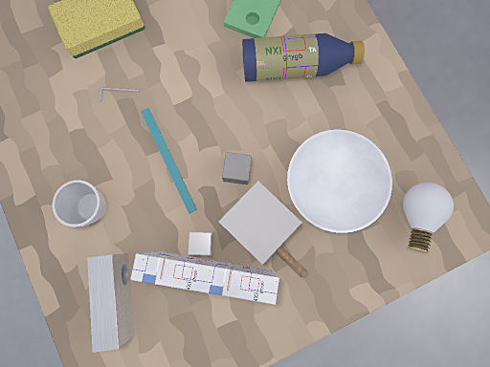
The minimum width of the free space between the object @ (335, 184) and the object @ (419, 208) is 1.8cm.
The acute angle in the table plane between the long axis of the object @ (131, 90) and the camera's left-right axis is 3 degrees.
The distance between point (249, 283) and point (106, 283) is 17.0cm.
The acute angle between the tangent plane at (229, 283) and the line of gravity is 90 degrees.
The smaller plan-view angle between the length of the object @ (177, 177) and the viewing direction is 28 degrees.
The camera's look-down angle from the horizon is 81 degrees.
